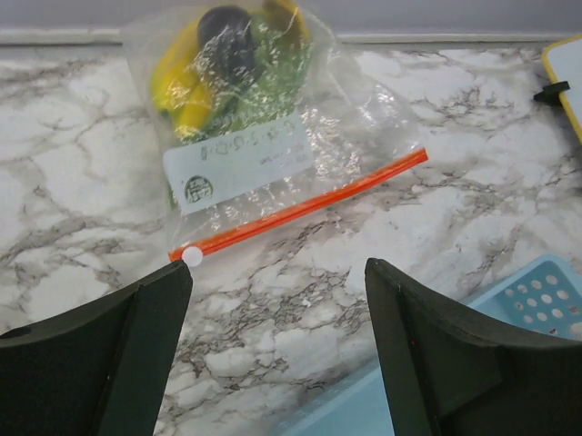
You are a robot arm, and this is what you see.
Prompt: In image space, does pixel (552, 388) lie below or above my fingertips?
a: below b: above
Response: a

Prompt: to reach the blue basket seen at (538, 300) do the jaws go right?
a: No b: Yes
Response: b

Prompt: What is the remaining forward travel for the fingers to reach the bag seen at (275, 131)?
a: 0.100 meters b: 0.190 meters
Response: b

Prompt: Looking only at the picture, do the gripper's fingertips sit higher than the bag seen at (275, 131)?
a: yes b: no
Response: b

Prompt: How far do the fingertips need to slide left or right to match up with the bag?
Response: left by 0.008 meters

